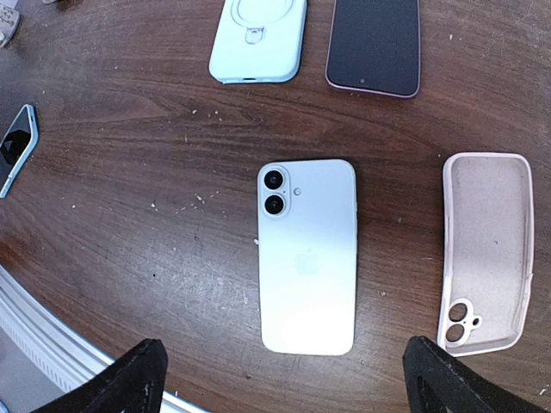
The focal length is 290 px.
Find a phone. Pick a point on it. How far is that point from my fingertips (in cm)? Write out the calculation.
Where the fingertips would meet: pixel (284, 360), depth ≈ 9.2 cm
Phone: pixel (306, 197), depth ≈ 20.6 cm
Ahead = object depth − fingertip depth = 20.6 − 9.2 = 11.4 cm
Right of the fingertips ≈ 1.8 cm
Down from the fingertips ≈ -5.9 cm
Distance = √(ahead² + right² + down²) = √(11.4² + 1.8² + (-5.9)²) = 13.0 cm
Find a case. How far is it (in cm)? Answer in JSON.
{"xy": [488, 204], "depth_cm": 17.7}
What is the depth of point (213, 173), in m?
0.231
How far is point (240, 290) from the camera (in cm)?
22.4
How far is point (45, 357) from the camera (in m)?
0.294
